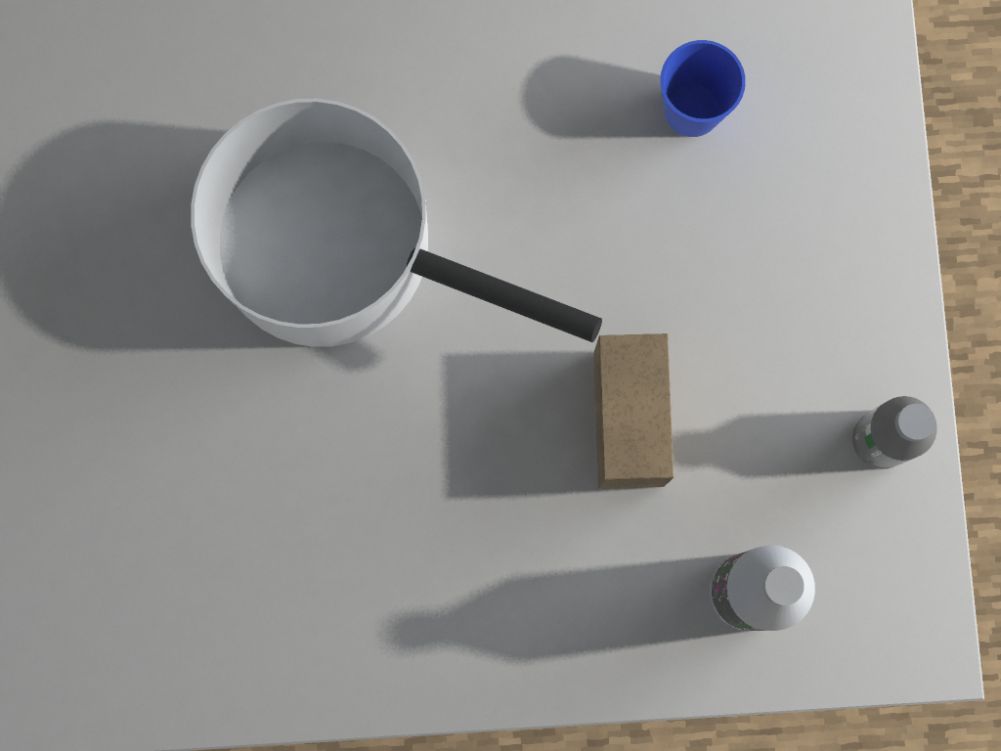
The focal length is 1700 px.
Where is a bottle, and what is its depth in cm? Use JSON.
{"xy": [894, 432], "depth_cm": 141.9}
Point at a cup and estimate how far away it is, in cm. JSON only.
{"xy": [700, 86], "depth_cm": 157.6}
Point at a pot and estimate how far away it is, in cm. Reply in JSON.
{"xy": [330, 229], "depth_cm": 155.7}
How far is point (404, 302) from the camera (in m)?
1.529
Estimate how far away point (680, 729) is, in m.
2.320
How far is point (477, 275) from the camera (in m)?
1.428
